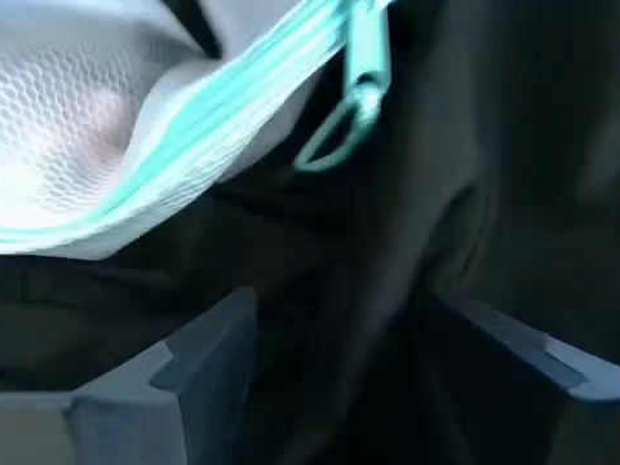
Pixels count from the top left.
Please tell me the depth of point (216, 318) as seen from the camera. Give it in centimeters.

8.4

How far away does point (206, 403) sit from the point where this was shot? Give it in centimeters.

6.7

the depth at point (535, 358)? Give it in centimeters.

6.7

What's the z-distance of point (466, 434) from the camera? Give it in centimeters.

8.6

